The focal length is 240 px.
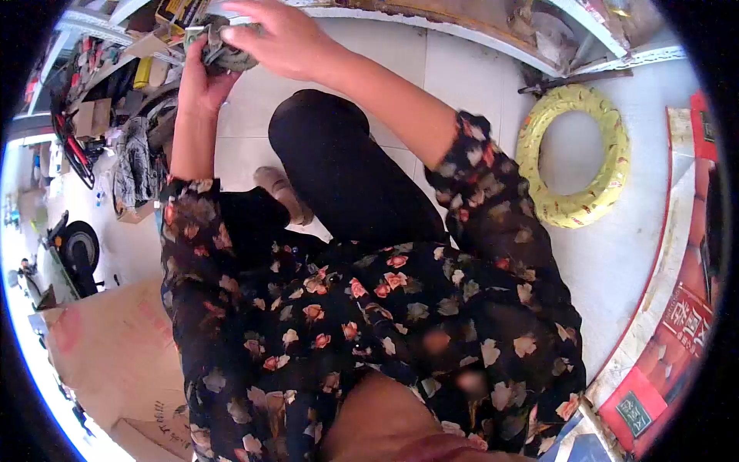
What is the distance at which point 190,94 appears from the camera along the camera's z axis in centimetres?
20.6

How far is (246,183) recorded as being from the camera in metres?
0.826

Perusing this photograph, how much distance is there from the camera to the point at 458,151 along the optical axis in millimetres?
217

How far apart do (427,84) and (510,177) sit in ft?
2.032

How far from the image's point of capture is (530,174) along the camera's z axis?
2.063 feet

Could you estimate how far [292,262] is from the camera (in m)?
0.413

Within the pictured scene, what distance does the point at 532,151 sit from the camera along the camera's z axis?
0.635 metres

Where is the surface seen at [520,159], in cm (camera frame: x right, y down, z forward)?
(55.2, -22.3, 66.8)

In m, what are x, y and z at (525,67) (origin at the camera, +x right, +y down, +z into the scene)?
(0.670, -0.640, 0.637)

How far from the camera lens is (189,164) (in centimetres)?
22.4

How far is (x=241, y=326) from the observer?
0.227 meters

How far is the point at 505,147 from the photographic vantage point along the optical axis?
72.3 centimetres

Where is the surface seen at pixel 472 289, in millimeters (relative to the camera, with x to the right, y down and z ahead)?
(92, 55, 178)
